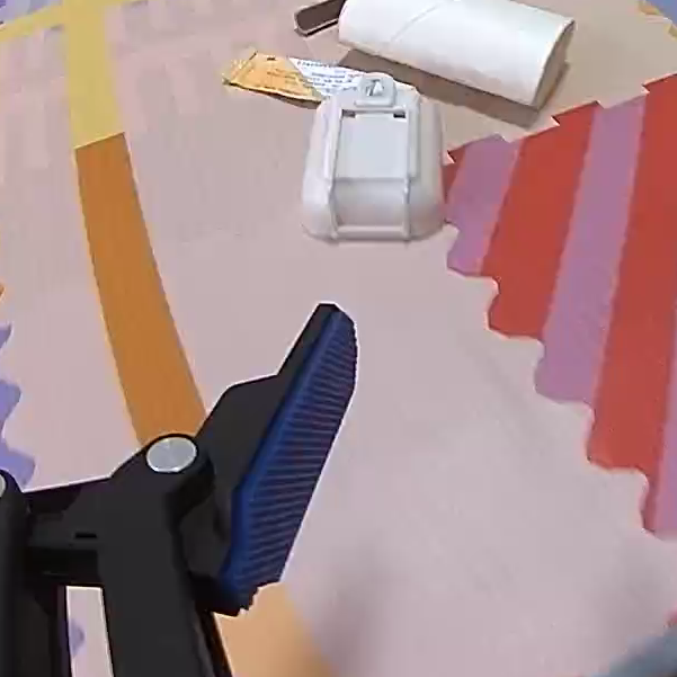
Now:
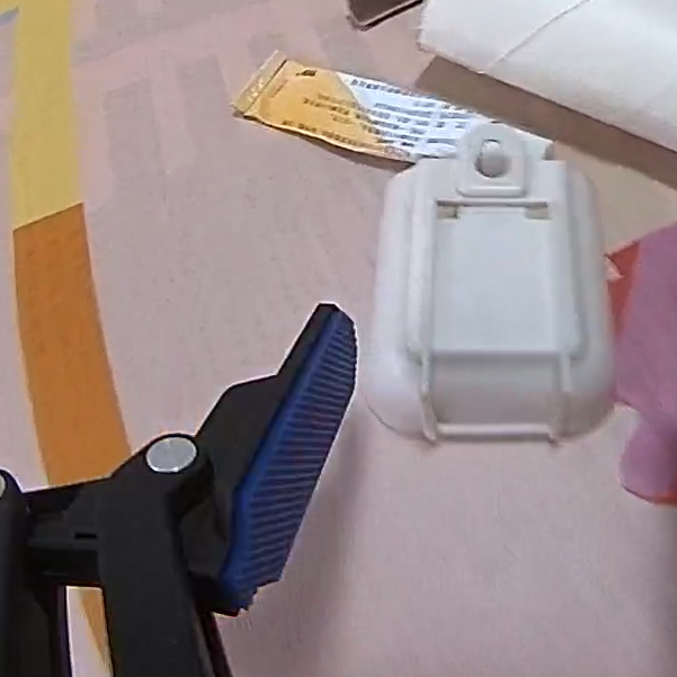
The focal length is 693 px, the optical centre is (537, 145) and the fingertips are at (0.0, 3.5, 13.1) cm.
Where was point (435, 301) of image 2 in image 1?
[338, 157]
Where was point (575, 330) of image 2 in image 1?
[414, 172]
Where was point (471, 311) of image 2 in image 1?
[357, 162]
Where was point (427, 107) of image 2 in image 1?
[343, 73]
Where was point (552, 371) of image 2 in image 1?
[400, 190]
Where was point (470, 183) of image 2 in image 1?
[361, 100]
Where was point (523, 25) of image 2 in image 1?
[398, 22]
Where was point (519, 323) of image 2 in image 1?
[383, 166]
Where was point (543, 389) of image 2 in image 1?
[395, 200]
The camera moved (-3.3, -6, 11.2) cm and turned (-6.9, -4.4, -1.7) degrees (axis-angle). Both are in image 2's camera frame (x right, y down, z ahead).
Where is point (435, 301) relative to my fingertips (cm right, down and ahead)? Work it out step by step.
Same point in image 1: (338, 157)
Lens distortion: small
Without the rotation = (338, 157) rotated by (6.9, 4.4, 1.7) degrees = (395, 69)
Disparity in y = 69 - 301 = -232 px
Pixels from centre = 69 - 145 = -76 px
Depth = (focal length * move down - pixels from centre * move ahead) / disparity = (693 * (-6) - (-76) * 11.2) / (-232) = (-4158 - (-851.2)) / (-232) = -3306.8 / (-232) = 14.3 cm
Right of the camera = (x - centre x) * depth / focal length = (435 - 537) * 14.3 / 693 = -2.1 cm
Down from the camera = (y - centre y) * depth / focal length = (301 - 145) * 14.3 / 693 = 3.2 cm
Offset = (right, down, depth) - fingertips = (-2.1, 3.2, 14.3) - (0.0, 3.5, 13.1) = (-2.1, -0.3, 1.2) cm
If I closed now, would that point be between the fingertips? maybe
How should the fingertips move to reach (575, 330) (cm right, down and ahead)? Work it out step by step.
Same point in image 1: (414, 172)
Lens distortion: small
Without the rotation = (414, 172) rotated by (6.9, 4.4, 1.7) degrees = (469, 86)
Disparity in y = 86 - 330 = -244 px
Pixels from centre = 86 - 145 = -59 px
Depth = (focal length * move down - pixels from centre * move ahead) / disparity = (693 * (-6) - (-59) * 11.2) / (-244) = (-4158 - (-660.8)) / (-244) = -3497.2 / (-244) = 14.3 cm
Right of the camera = (x - centre x) * depth / focal length = (575 - 537) * 14.3 / 693 = 0.8 cm
Down from the camera = (y - centre y) * depth / focal length = (330 - 145) * 14.3 / 693 = 3.8 cm
Offset = (right, down, depth) - fingertips = (0.8, 3.8, 14.3) - (0.0, 3.5, 13.1) = (0.8, 0.3, 1.2) cm
If I closed now, would that point be between the fingertips? maybe
